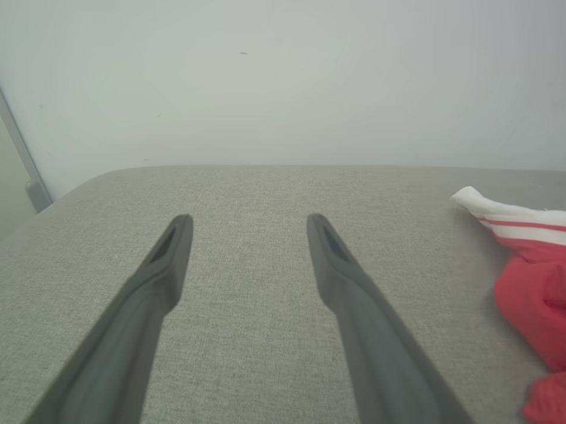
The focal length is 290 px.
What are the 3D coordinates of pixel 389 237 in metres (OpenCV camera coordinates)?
(0.107, 0.025, 0.301)

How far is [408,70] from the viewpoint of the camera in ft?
1.856

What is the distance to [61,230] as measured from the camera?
33.3cm

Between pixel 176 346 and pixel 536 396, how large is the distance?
0.741 ft

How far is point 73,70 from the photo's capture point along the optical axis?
590 mm

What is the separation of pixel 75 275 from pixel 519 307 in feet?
1.190

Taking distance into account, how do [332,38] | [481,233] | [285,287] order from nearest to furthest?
1. [285,287]
2. [481,233]
3. [332,38]

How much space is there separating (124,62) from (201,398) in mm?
660

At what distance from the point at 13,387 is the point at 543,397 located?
336mm

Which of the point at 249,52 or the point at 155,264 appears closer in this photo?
the point at 155,264

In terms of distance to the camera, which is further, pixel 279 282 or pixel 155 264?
pixel 279 282

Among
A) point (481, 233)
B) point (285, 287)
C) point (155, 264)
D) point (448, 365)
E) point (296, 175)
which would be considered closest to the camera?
point (155, 264)

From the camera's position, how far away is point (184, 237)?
0.092 metres

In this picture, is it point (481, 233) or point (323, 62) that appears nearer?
point (481, 233)

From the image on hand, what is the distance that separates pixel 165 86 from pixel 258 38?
225 mm

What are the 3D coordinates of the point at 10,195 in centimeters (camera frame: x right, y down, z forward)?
(-69.6, -4.0, 66.3)

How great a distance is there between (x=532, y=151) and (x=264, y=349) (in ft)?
2.425

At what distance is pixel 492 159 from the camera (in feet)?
2.144

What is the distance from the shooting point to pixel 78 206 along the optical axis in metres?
0.383

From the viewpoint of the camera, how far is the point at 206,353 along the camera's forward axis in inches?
8.02

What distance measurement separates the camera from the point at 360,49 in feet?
1.803

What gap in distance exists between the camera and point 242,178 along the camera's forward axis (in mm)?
433

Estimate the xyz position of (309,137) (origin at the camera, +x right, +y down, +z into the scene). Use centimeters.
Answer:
(5.9, -16.8, 64.6)
